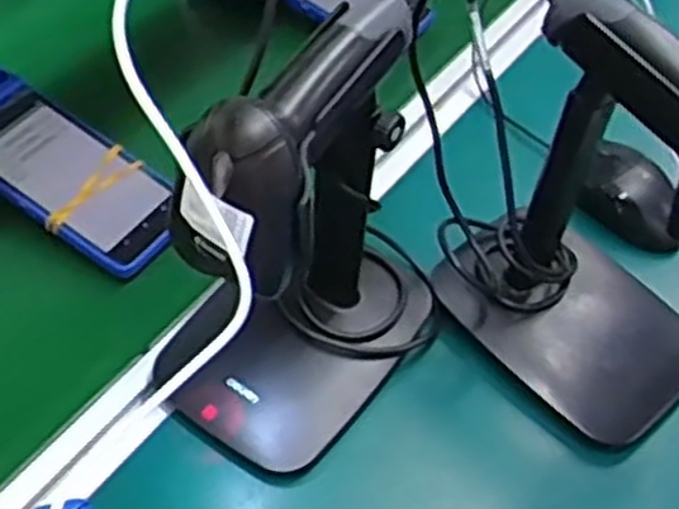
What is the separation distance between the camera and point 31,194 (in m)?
0.617

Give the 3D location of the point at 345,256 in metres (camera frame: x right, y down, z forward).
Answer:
(0.004, 0.001, 0.555)

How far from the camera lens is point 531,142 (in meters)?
0.723

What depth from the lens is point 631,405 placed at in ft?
1.837

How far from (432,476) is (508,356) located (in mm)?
91

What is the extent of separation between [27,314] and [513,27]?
463 millimetres

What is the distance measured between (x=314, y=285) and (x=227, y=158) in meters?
0.210

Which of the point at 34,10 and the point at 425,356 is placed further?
the point at 34,10

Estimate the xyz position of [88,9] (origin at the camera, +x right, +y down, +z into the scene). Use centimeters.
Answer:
(-27.2, -26.5, 97.2)

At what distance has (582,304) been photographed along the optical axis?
2.008 ft

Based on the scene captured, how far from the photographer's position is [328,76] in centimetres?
41.0

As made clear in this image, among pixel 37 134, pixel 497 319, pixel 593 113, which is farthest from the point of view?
pixel 37 134

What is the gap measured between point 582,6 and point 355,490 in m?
0.293

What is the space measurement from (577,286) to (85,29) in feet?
1.942

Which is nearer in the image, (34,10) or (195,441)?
(195,441)

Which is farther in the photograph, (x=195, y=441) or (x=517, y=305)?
(x=517, y=305)

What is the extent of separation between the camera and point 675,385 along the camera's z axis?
578 mm

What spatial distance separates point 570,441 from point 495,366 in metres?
0.064

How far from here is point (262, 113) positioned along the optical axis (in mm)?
378

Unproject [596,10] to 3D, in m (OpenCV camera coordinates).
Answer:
(0.126, -0.120, 0.441)

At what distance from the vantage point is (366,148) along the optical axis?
469 mm

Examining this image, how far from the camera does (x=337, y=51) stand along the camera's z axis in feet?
1.348

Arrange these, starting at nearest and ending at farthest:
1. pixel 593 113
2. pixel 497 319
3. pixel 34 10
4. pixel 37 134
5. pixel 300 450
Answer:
pixel 593 113 → pixel 300 450 → pixel 497 319 → pixel 37 134 → pixel 34 10
